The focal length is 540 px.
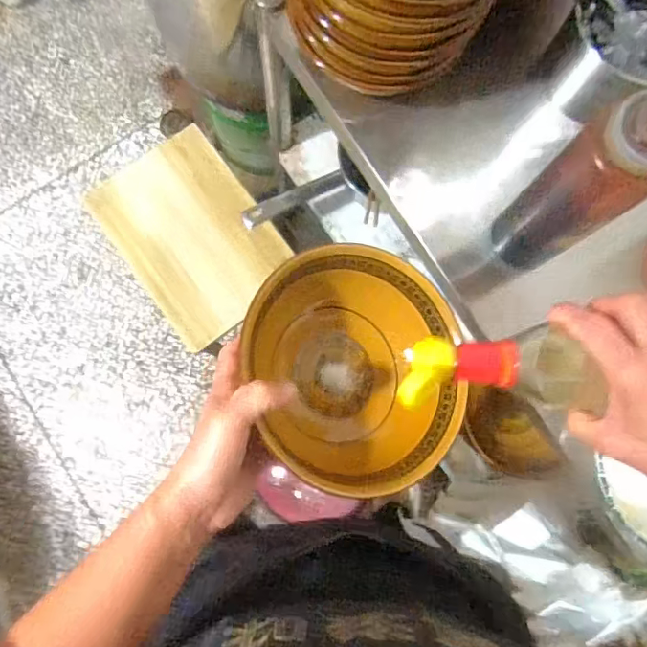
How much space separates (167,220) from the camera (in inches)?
36.89

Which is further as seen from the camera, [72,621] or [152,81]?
[152,81]

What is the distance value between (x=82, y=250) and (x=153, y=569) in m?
1.20

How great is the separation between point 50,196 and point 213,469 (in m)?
1.28

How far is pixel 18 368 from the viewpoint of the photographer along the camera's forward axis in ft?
4.38

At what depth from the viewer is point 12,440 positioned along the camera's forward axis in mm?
1317

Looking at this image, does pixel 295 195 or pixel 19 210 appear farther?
pixel 19 210

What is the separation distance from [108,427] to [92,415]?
53 millimetres

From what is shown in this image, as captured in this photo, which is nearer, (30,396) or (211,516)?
(211,516)

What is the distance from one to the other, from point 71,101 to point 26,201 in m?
0.29

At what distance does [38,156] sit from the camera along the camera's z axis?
1.39 m

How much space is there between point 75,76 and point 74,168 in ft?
0.84

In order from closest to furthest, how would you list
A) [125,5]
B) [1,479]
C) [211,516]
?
[211,516], [1,479], [125,5]

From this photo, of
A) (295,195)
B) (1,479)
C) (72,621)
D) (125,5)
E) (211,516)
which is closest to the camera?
(72,621)

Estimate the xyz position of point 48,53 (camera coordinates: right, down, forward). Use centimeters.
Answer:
(-73.1, -71.8, 142.3)

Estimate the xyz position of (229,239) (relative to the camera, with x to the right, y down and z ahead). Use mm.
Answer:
(-166, -148, 944)

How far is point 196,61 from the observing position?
918 millimetres

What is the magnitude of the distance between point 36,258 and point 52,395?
0.35 meters

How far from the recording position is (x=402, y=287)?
44.8 cm

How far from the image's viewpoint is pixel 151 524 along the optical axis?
1.102ft

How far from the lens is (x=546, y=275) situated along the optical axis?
0.81 m

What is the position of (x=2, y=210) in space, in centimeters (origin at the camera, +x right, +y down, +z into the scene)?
(-82.5, -29.1, 137.7)

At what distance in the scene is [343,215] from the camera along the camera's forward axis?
3.047 feet
